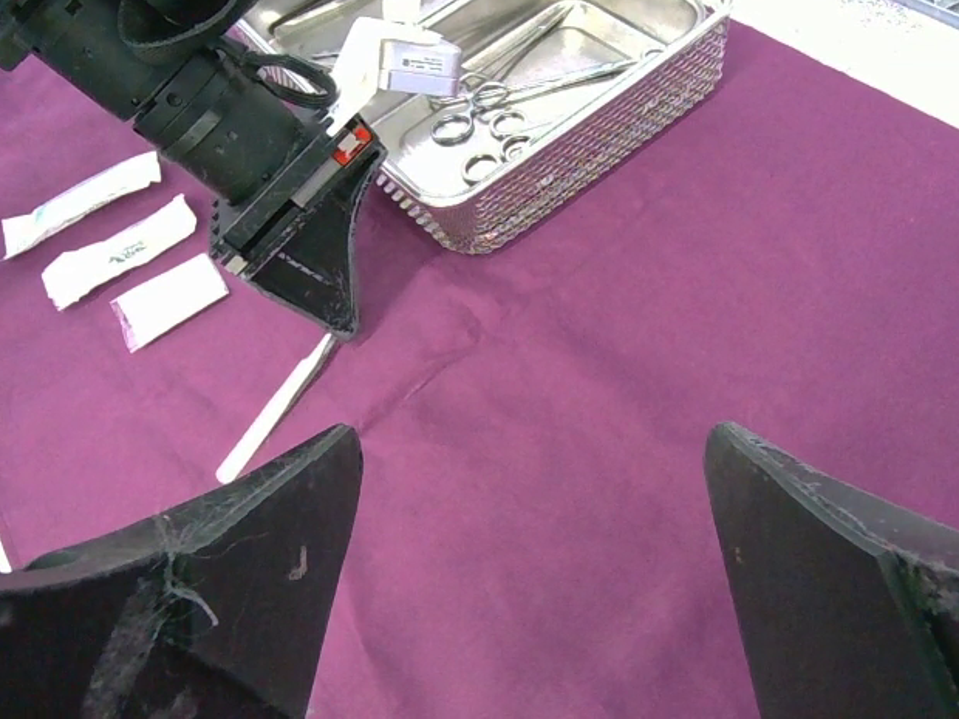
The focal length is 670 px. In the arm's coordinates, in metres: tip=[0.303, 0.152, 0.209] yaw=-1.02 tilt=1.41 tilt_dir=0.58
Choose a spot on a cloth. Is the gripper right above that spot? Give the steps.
Cloth: pixel (822, 279)
Going straight down, the gripper lands at: (596, 604)
Error right in the image ≈ 0.140 m
Error up in the image ≈ 0.176 m
Image right, in the arm's axes = (cos(yaw), sin(yaw)) = (cos(-1.02), sin(-1.02)) = (0.523, -0.852)
Image up, in the arm's axes = (-sin(yaw), cos(yaw)) = (0.852, 0.523)
Move = error right × image right + error up × image up = 0.140 × (0.523, -0.852) + 0.176 × (0.852, 0.523) = (0.223, -0.027) m
Goal = tip + move = (0.303, 0.152) + (0.223, -0.027) = (0.526, 0.125) m
Distance to move = √(0.223² + (-0.027)²) = 0.225 m
Lined up (within 0.02 m)? 0.225 ≥ 0.02, so no
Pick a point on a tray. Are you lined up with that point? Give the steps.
Tray: pixel (645, 19)
Going straight down, the gripper lands at: (596, 604)
Error right in the image ≈ 0.058 m
Error up in the image ≈ 0.409 m
Image right, in the arm's axes = (cos(yaw), sin(yaw)) = (cos(-1.02), sin(-1.02)) = (0.523, -0.852)
Image up, in the arm's axes = (-sin(yaw), cos(yaw)) = (0.852, 0.523)
Move = error right × image right + error up × image up = 0.058 × (0.523, -0.852) + 0.409 × (0.852, 0.523) = (0.379, 0.164) m
Goal = tip + move = (0.303, 0.152) + (0.379, 0.164) = (0.682, 0.316) m
Distance to move = √(0.379² + 0.164²) = 0.413 m
Lined up (within 0.02 m)? 0.413 ≥ 0.02, so no
